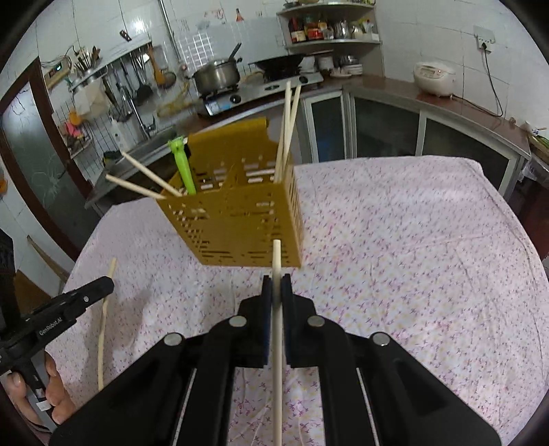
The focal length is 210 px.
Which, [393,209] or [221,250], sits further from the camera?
[393,209]

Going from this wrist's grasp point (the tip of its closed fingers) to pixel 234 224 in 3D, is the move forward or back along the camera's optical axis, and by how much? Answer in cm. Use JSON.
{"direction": "forward", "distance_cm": 10.1}

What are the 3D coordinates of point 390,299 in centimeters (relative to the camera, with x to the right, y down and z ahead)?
(13.4, 8.6, 20.8)

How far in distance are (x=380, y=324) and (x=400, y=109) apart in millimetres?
1090

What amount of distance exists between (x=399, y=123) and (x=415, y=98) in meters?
0.199

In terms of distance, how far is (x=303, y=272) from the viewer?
0.263 meters

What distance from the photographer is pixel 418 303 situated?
0.632ft

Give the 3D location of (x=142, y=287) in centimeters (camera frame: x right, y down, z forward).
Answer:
(-22.1, 10.4, 29.1)

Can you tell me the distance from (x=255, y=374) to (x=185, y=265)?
0.198 m

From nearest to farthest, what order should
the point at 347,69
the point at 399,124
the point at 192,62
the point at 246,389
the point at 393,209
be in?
the point at 246,389
the point at 393,209
the point at 399,124
the point at 192,62
the point at 347,69

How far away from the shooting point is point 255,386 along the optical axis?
0.174 m

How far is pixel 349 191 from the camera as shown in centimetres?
34.2

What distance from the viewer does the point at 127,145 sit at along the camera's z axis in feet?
3.466

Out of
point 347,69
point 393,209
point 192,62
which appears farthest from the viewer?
point 347,69

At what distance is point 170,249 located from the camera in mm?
337

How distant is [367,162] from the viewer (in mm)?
391

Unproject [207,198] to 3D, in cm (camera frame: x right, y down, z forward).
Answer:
(-6.9, -2.7, 20.7)

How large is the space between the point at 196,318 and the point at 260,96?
1.032 m

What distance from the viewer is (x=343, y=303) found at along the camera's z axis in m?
0.222

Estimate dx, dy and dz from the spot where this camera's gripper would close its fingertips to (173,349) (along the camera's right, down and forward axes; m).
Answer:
(-0.035, 0.005, -0.073)

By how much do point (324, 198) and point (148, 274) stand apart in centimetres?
32.7

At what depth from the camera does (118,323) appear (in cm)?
24.6

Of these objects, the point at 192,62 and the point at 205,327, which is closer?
the point at 205,327

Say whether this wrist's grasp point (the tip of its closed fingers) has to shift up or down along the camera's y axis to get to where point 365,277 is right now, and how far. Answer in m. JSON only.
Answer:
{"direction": "down", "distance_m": 0.028}

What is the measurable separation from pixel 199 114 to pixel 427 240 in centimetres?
132.9

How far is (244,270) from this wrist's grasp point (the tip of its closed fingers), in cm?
16.3

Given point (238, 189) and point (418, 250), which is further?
point (418, 250)
